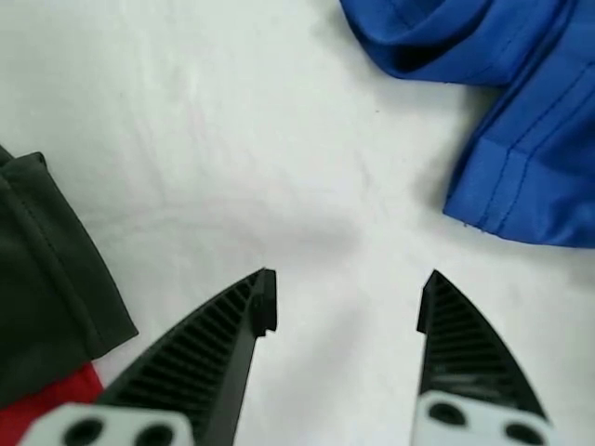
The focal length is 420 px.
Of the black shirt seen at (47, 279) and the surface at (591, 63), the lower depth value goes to the surface at (591, 63).
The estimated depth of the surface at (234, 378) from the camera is 3.8 inches.
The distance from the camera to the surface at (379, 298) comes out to 6.3 inches.
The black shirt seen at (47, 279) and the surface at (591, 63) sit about 7.5 inches from each other.
